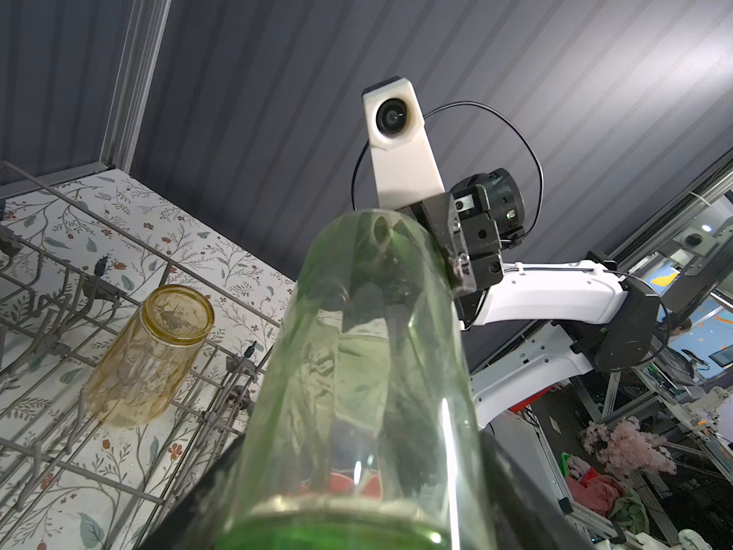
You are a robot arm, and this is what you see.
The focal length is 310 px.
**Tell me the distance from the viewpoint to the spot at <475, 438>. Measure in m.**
approximately 0.075 m

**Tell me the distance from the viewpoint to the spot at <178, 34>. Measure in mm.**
approximately 549 mm

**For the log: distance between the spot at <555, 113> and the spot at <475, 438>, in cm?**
approximately 67.0 cm

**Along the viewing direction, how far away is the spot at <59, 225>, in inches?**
approximately 18.3 in

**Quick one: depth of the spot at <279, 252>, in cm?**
approximately 74.2 cm

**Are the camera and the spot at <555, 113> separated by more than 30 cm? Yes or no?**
yes

